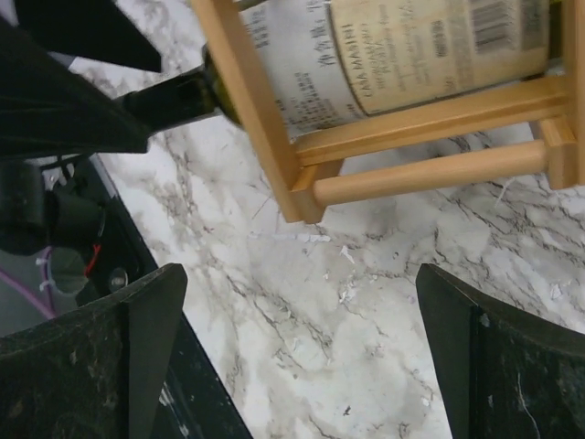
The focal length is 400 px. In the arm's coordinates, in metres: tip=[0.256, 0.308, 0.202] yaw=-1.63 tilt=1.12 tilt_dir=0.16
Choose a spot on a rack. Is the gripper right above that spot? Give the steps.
Rack: at (560, 102)
Where the gripper would land: (409, 288)
Offset right in the image ≈ 0.095 m
Offset up in the image ≈ 0.060 m
Image right, in the arm's axes = (cos(yaw), sin(yaw)) = (cos(-1.63), sin(-1.63)) = (-0.059, -0.998)
Image up, in the arm's axes = (-sin(yaw), cos(yaw)) = (0.998, -0.059)
Move = offset right × image right + offset up × image up = 0.095 × (-0.059, -0.998) + 0.060 × (0.998, -0.059) = (0.054, -0.098) m
New position = tip + move = (0.256, 0.308) + (0.054, -0.098) = (0.310, 0.210) m
Distance to move = √(0.054² + (-0.098)²) = 0.112 m
Lined up (within 0.02 m)? 0.112 ≥ 0.02, so no
